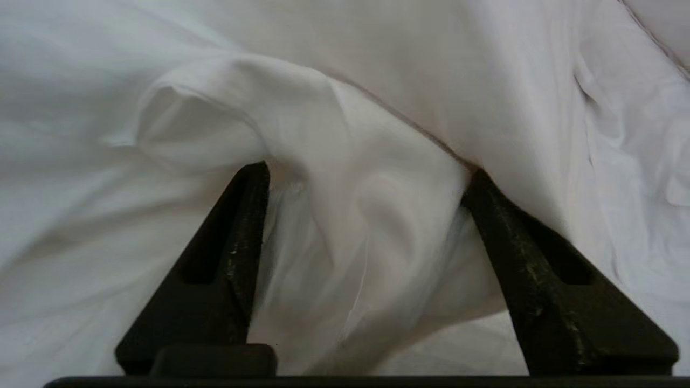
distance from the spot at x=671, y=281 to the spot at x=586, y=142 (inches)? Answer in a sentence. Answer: The spot at x=671, y=281 and the spot at x=586, y=142 are 7.0 in apart.
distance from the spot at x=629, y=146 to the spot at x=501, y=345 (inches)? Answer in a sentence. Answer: The spot at x=629, y=146 and the spot at x=501, y=345 are 12.7 in apart.
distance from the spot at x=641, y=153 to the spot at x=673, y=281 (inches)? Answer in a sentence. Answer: The spot at x=641, y=153 and the spot at x=673, y=281 are 6.0 in apart.
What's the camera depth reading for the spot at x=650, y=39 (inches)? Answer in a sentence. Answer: The distance from the camera to the spot at x=650, y=39 is 20.7 in.
